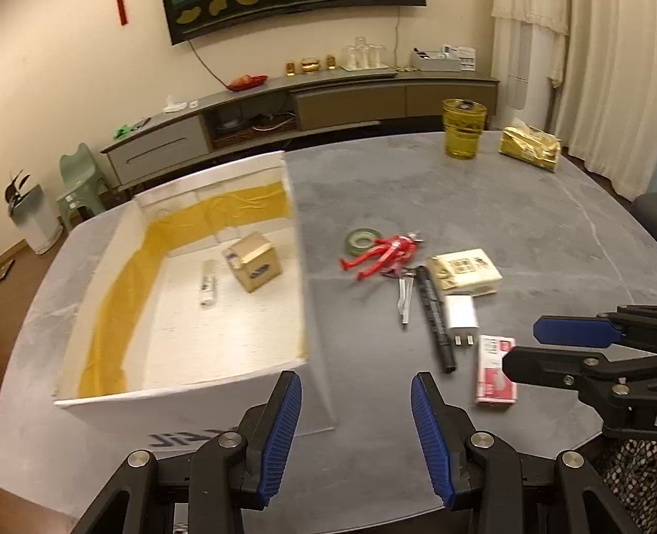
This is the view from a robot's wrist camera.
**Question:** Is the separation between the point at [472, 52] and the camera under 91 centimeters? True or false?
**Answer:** False

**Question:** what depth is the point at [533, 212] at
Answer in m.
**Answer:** Around 0.436 meters

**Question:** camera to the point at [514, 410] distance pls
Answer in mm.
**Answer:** Around 232 millimeters

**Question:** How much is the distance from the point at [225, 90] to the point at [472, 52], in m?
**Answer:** Around 1.542 meters

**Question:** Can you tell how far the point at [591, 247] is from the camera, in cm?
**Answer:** Around 36.3 centimeters

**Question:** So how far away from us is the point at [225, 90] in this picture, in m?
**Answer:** Around 1.630 meters

